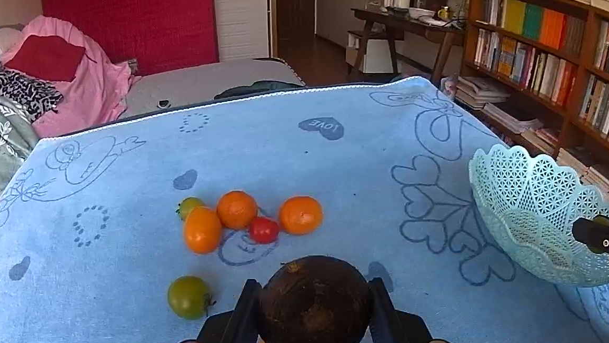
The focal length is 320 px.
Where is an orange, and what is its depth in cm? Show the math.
Location: (237, 209)
Edge pixels: (222, 223), (250, 195)
Size in pixels = √((250 − 222)² + (223 − 195)²) = 40 px
Real size ≈ 3.8 cm
Depth = focal length × real size / size in pixels = 320 × 3.8 / 40 = 30.4 cm
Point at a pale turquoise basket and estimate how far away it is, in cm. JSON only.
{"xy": [529, 200], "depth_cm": 34.0}
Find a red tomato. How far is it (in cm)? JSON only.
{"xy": [263, 231], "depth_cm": 29.3}
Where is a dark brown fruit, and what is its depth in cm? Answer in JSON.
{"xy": [316, 302], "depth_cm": 10.0}
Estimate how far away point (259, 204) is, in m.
0.343
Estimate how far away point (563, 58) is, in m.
1.050
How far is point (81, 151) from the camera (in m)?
0.414
